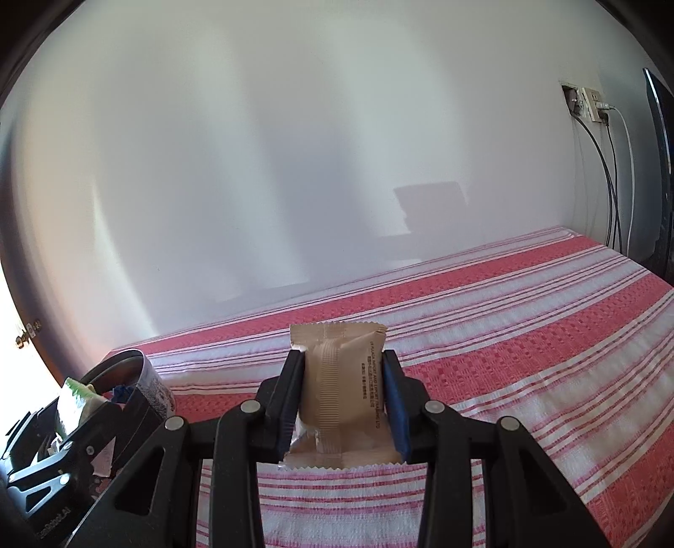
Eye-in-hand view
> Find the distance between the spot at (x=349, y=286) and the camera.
around 16.0 in
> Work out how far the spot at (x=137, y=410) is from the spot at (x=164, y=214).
around 13.0 in
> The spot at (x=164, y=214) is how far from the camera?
around 14.4 in
